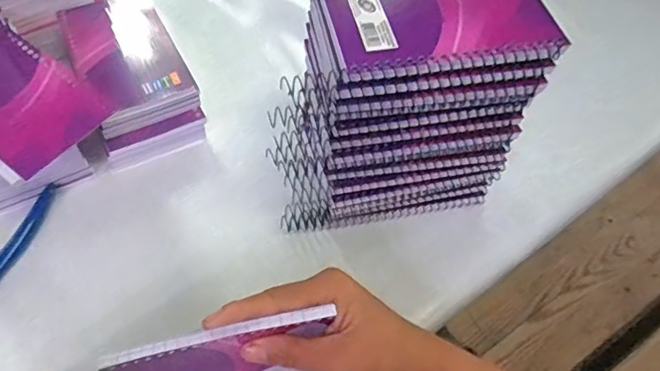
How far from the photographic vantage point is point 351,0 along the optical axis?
31.4 cm

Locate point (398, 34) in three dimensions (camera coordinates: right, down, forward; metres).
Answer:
(0.039, -0.086, 0.301)

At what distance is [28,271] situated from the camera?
0.359 meters

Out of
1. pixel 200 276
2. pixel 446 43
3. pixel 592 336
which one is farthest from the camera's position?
pixel 592 336

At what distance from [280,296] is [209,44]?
1.003 ft

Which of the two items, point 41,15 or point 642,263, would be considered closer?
point 41,15

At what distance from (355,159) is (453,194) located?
0.343ft

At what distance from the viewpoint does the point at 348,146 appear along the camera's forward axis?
333 millimetres

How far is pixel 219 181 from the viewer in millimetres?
411

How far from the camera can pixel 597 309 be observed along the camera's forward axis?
1078 mm

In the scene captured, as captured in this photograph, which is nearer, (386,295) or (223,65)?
(386,295)

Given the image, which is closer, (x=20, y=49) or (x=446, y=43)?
(x=446, y=43)

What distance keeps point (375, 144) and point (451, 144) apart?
55mm

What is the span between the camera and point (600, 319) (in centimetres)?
107.2

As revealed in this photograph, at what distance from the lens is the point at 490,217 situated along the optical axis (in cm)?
42.6

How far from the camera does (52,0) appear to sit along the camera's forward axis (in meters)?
0.427

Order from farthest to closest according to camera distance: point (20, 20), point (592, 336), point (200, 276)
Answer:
point (592, 336) → point (20, 20) → point (200, 276)

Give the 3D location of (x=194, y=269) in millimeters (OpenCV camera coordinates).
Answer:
(-100, 62, 376)

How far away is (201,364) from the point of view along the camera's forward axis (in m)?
0.332

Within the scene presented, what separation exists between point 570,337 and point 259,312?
0.952 metres

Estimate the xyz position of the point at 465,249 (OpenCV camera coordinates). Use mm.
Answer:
(105, 50, 418)

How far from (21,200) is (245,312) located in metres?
0.219

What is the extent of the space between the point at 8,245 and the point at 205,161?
15.8cm
